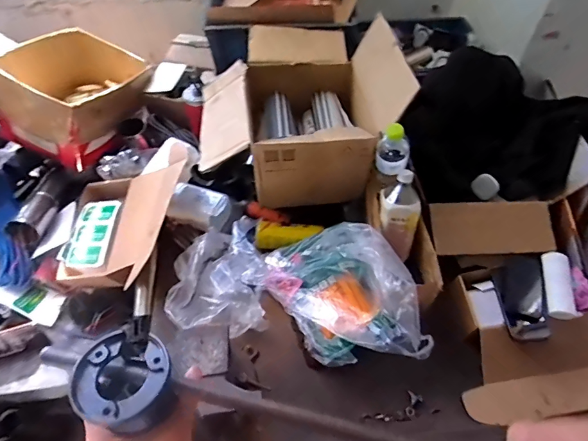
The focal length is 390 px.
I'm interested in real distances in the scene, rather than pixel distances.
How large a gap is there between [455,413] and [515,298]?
0.871ft

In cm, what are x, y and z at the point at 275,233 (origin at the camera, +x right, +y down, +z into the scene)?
(-4.1, 3.3, 93.9)

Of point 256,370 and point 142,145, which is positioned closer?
point 256,370

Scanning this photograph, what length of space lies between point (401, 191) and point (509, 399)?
0.467 m

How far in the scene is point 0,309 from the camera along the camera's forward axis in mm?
966

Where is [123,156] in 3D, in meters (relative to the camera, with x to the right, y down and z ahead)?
(-0.419, -0.157, 1.020)

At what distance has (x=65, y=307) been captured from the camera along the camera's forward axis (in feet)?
3.317

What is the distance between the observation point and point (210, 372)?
653 mm

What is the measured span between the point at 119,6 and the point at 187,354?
4.058ft

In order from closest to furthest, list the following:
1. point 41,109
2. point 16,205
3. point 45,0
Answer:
point 41,109, point 16,205, point 45,0

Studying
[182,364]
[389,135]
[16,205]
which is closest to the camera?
[182,364]

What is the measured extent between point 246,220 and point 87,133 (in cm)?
55.1

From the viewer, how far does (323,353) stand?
30.32 inches

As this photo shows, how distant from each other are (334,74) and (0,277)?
3.160 ft

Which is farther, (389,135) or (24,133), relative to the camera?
(24,133)

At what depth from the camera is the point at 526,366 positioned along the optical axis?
775 millimetres

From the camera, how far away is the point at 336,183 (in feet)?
2.955

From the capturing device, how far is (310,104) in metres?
1.049

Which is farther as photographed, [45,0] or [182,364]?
[45,0]

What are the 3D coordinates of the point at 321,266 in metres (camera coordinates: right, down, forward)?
(0.062, 0.100, 0.845)

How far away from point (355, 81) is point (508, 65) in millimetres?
373

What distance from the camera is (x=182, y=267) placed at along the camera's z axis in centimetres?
86.6

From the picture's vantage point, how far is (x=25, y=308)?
0.998 meters
